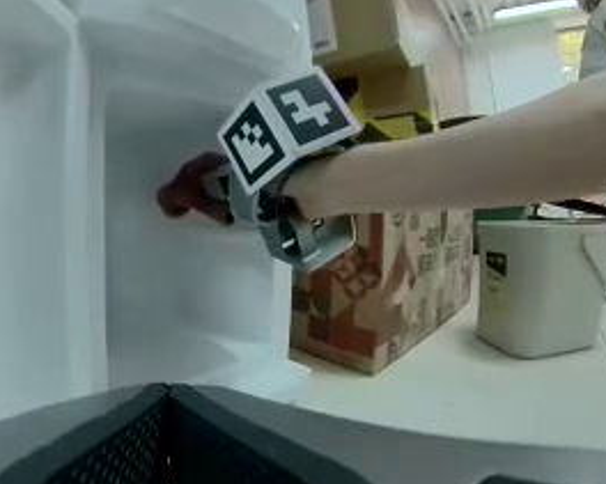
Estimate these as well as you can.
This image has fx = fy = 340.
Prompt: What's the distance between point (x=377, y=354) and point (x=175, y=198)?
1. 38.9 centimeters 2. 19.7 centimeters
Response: 1

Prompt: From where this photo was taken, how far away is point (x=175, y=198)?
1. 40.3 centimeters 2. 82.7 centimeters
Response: 1

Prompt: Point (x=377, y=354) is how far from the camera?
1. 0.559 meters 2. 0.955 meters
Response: 1

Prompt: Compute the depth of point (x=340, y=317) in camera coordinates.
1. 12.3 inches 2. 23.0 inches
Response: 2

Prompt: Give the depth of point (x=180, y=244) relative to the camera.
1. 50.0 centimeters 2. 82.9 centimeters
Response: 1

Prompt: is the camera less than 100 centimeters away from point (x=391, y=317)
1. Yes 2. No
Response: 1

